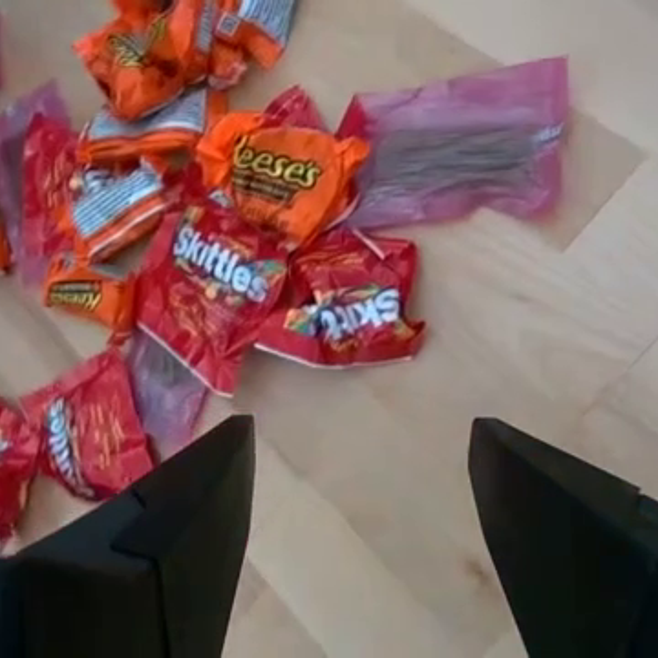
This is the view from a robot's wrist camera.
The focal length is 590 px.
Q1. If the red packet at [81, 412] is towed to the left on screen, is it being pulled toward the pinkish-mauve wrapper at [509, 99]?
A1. No.

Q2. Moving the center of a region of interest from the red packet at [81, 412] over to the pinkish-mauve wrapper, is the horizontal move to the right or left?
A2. Right.

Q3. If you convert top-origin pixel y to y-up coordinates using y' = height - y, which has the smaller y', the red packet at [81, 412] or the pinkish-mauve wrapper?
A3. The red packet.

